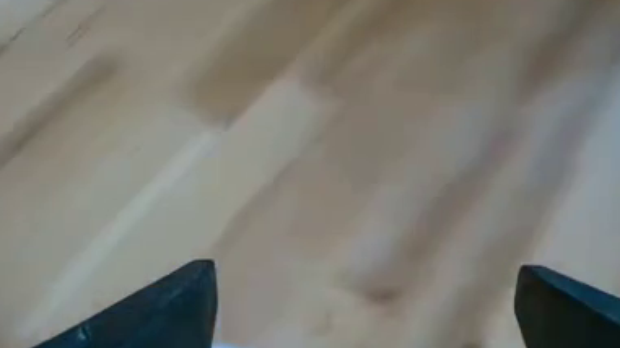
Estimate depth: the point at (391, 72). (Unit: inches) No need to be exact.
About 12 in
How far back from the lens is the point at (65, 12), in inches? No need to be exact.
About 12 in
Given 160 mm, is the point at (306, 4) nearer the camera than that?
No
